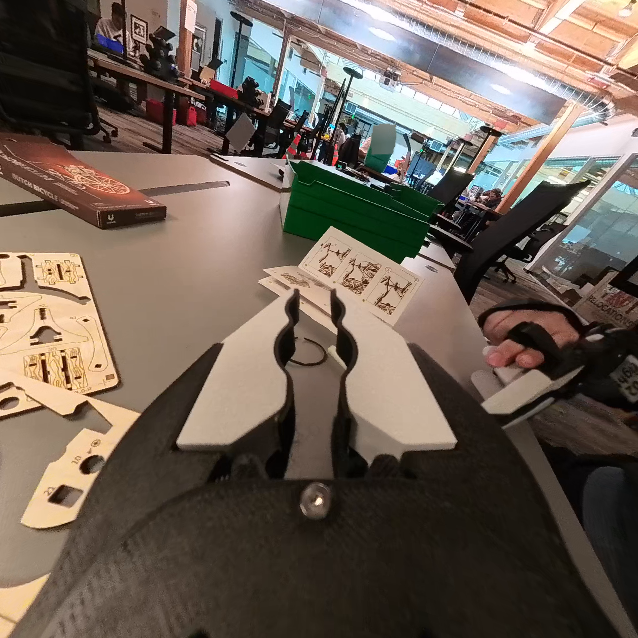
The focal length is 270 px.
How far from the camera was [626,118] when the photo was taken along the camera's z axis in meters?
4.42

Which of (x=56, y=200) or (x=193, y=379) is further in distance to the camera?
(x=56, y=200)

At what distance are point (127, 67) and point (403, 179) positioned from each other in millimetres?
3279

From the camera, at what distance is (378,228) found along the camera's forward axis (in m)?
0.52

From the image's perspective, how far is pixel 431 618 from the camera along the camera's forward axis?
3.8cm

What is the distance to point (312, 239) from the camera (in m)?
0.52

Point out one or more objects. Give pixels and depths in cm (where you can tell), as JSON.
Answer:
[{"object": "punched part sheets", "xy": [52, 321], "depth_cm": 18.8}, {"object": "thin black ring", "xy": [309, 355]}, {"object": "grey table", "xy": [193, 276], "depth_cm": 29.2}, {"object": "small pale peg", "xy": [334, 353]}, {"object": "instruction booklet", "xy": [359, 279], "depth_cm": 38.8}]

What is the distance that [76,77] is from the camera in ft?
4.83

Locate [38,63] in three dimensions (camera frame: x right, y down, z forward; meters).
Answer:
(-1.394, -1.269, 1.330)

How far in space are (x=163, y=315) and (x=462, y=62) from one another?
663.7 cm

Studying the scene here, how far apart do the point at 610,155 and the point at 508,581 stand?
7.16 m

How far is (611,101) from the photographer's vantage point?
161.59 inches

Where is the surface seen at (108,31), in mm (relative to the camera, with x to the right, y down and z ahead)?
(-2973, -4055, 3774)

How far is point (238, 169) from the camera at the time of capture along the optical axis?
0.73m

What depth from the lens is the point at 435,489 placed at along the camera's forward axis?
0.06 metres

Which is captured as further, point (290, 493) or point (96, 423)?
point (96, 423)

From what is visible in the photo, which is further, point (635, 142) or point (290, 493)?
point (635, 142)

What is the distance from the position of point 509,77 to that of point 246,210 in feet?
21.14
